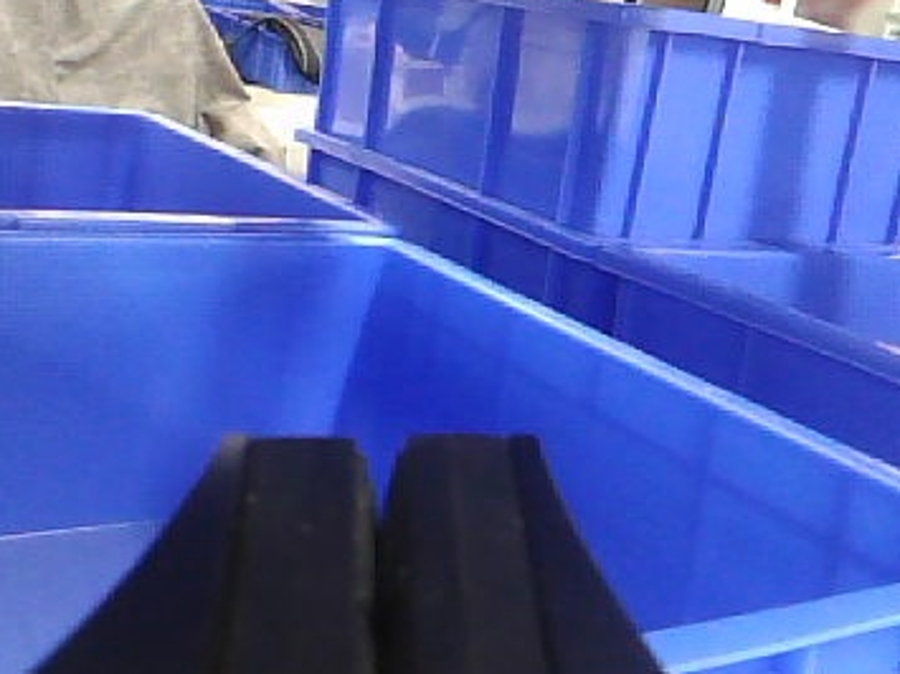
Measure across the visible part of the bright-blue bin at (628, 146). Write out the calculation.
True span ≈ 15.5 cm
Opposite edges: (617, 236), (646, 7)
Span in pixels = √((646 − 617)² + (236 − 7)²) = 231 px
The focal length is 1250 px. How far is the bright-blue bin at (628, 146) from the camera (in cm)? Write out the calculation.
Distance = focal length × true span / span in pixels = 1250 × 15.5 / 231 = 83.9 cm
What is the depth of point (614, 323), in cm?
79.4
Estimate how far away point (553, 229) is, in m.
0.856
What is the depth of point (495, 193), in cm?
93.8
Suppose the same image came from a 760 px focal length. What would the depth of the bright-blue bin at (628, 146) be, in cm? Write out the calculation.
Distance = focal length × true span / span in pixels = 760 × 15.5 / 231 = 51.0 cm
